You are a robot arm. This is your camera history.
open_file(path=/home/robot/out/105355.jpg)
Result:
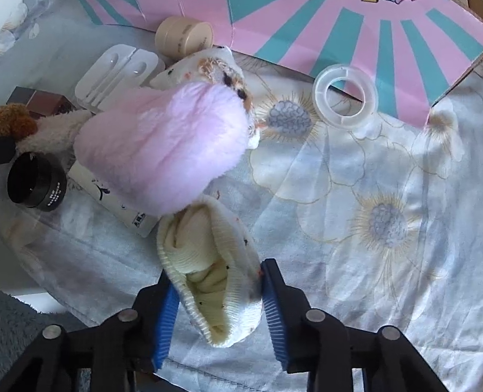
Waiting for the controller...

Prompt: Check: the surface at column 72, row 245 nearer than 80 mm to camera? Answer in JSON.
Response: {"value": false}

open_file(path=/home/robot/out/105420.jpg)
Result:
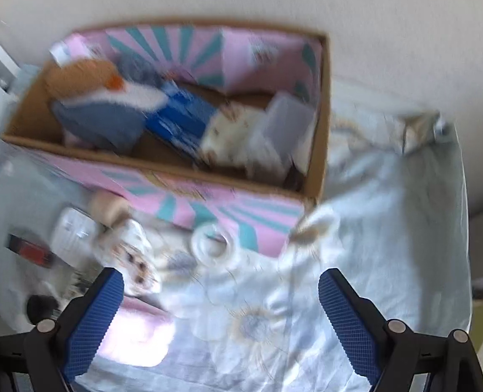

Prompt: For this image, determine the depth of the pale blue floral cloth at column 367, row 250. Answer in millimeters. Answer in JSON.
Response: {"value_mm": 232}

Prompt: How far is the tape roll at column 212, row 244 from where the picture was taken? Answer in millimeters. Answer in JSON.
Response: {"value_mm": 235}

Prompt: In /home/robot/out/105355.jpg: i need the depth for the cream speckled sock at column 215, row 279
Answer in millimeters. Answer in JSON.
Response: {"value_mm": 107}

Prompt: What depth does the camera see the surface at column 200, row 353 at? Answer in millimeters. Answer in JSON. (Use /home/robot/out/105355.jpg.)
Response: {"value_mm": 142}

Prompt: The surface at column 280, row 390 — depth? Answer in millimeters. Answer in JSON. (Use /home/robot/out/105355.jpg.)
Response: {"value_mm": 133}

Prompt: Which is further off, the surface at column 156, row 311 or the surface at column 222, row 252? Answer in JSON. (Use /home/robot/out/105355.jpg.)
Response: {"value": "surface at column 222, row 252"}

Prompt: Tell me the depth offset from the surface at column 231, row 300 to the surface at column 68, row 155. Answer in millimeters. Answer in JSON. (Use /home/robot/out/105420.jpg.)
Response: {"value_mm": -63}

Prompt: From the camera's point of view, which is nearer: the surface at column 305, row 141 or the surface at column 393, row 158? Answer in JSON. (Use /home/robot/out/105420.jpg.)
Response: {"value": "surface at column 305, row 141"}

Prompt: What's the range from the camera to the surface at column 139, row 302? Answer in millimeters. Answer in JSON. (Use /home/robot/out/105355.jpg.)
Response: {"value_mm": 84}

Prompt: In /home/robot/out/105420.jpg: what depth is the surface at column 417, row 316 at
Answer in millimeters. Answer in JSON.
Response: {"value_mm": 206}

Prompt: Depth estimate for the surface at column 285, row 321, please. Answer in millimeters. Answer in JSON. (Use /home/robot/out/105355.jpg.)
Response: {"value_mm": 79}

